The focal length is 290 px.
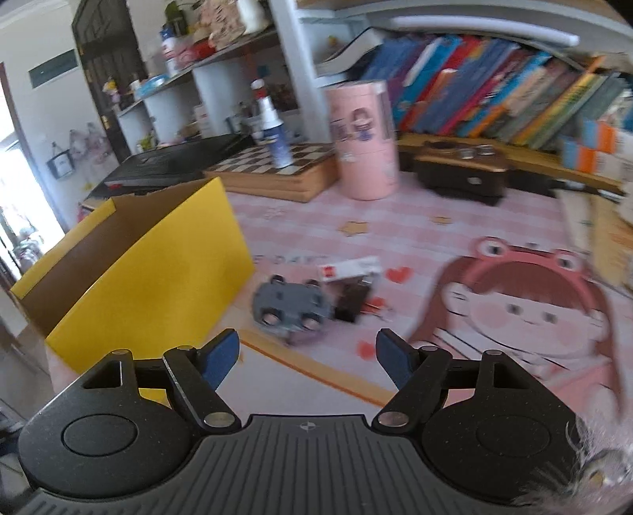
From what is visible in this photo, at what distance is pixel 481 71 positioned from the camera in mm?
338

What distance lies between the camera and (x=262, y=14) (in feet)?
1.401

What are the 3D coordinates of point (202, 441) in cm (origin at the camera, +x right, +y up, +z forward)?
(-2.1, -3.6, 4.9)

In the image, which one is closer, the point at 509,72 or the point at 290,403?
the point at 290,403

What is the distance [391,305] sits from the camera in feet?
0.824

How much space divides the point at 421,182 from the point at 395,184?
3.8cm

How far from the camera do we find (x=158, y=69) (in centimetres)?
100.3

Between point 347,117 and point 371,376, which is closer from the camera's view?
point 371,376

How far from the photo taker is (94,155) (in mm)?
1904

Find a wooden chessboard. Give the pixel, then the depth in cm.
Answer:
(277,168), 46.2 cm

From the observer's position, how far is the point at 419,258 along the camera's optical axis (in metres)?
0.288

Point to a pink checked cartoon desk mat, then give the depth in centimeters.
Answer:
[495,309], 21.4 centimeters

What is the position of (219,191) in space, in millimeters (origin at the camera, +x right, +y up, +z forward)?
(-83, 70, 272)

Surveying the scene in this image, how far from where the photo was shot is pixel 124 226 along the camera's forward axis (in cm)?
39.6

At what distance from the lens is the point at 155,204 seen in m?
0.332

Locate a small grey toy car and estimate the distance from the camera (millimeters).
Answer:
[291,309], 217 millimeters

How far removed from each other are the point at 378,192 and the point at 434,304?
0.205 metres

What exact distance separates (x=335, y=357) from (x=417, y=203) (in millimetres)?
247

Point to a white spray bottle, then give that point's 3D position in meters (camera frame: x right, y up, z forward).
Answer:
(275, 131), at (-0.046, 0.203, 0.424)

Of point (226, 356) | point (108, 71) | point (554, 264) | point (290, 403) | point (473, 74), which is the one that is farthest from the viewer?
point (108, 71)

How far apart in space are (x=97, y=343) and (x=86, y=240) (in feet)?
0.837
